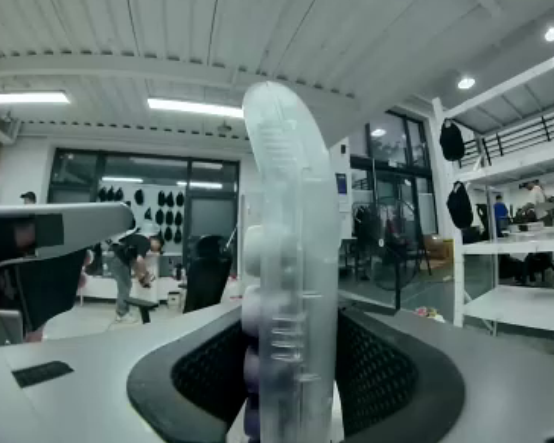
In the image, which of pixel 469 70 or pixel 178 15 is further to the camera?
pixel 469 70

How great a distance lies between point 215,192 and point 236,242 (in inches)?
39.01

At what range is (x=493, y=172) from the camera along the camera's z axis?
89.2 cm

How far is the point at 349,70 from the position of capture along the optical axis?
6.832 feet

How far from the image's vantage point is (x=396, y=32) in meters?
1.47

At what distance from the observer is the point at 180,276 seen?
152.73 inches

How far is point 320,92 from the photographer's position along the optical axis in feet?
8.02

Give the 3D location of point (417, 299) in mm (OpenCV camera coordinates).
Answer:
(1671, 987, 2473)

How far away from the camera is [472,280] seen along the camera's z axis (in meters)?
2.80

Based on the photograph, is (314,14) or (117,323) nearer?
(314,14)

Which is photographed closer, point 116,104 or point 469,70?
point 116,104

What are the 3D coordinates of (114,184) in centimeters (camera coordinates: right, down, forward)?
(-287.6, -56.6, 364.2)

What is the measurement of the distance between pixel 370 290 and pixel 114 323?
136.52 inches

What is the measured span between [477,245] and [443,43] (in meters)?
1.82

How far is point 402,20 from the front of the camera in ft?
4.35

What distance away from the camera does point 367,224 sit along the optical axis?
4.47m

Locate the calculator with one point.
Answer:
(288, 312)

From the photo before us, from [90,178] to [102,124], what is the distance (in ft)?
3.27
